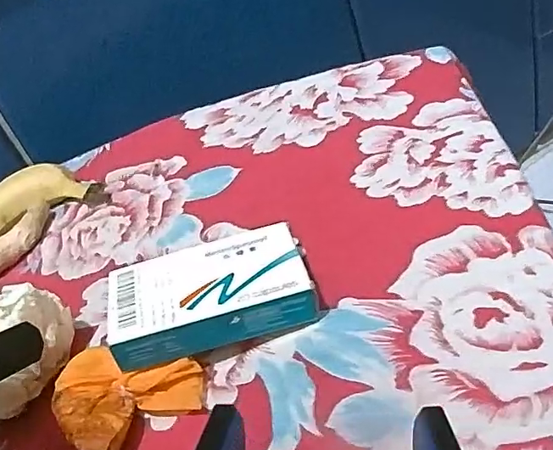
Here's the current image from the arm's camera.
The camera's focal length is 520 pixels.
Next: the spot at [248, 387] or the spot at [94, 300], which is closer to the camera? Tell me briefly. The spot at [248, 387] is closest.
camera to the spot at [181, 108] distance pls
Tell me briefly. The depth is 642 mm.
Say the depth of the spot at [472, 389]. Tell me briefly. It's about 173 mm away.
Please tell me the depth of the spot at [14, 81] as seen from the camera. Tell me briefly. I'd estimate 526 mm.
